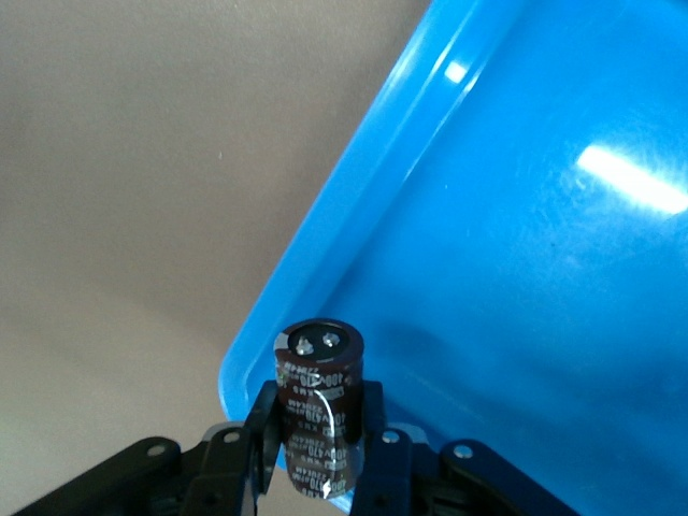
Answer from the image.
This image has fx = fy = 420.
Operator: Say how far the electrolytic capacitor at (319, 409) is from pixel (175, 168).
Robot: 0.133 meters.
Operator: How far does the electrolytic capacitor at (319, 409) lie from the point of view of this shot?
Robot: 0.135 meters.
Operator: Depth of pixel (395, 277) from the viewer?
Robot: 0.183 meters.
Operator: Estimate how far pixel (217, 457) lies from pixel (234, 399) in the physical scene.
Robot: 0.085 meters.
Operator: How far from the camera would you say pixel (234, 399) is?
Robot: 0.188 meters.
